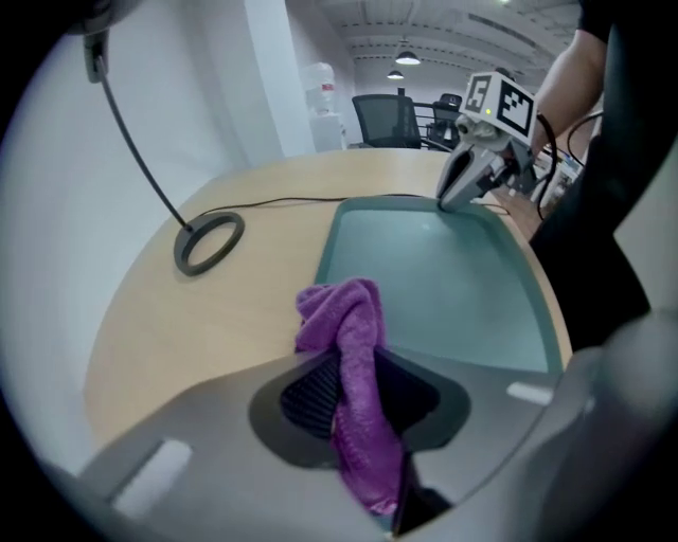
**How far from the spot at (331,339) is the spot at (319,175), in cm? Just the number.**
34.4

**farther from camera: the spot at (471,209) or the spot at (246,224)?**
spot at (246,224)

**Figure out whether the spot at (331,339) or the spot at (288,198) is nearer the camera.**
spot at (331,339)

